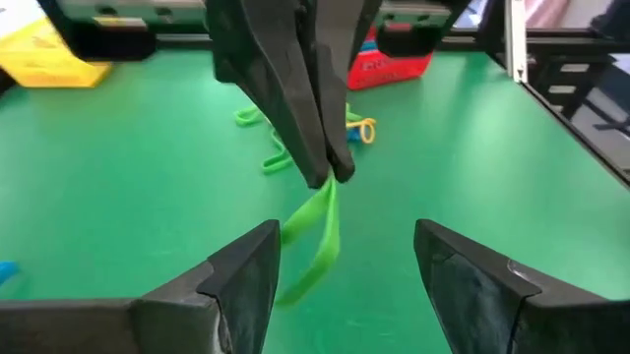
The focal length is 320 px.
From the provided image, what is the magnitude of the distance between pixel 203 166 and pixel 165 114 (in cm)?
11.9

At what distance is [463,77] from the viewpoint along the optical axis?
0.483 meters

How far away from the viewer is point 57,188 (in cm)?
29.7

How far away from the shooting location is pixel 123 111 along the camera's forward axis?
0.394m

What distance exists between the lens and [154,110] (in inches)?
15.59

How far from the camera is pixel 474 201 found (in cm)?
29.5

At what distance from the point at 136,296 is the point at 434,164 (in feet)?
0.951

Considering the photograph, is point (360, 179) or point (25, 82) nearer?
point (360, 179)

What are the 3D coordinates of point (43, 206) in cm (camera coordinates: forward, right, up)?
(28.0, -24.4, -2.3)

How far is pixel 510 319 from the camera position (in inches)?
2.39

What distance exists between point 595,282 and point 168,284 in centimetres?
29.9

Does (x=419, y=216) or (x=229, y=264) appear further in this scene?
(x=419, y=216)

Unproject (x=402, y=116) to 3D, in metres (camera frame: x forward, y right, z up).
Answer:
(0.398, 0.105, 0.079)

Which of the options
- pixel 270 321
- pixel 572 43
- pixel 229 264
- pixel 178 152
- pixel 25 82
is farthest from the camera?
pixel 572 43

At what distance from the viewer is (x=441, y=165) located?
0.331 metres

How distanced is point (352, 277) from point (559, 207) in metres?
0.210

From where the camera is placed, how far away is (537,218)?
0.922 feet
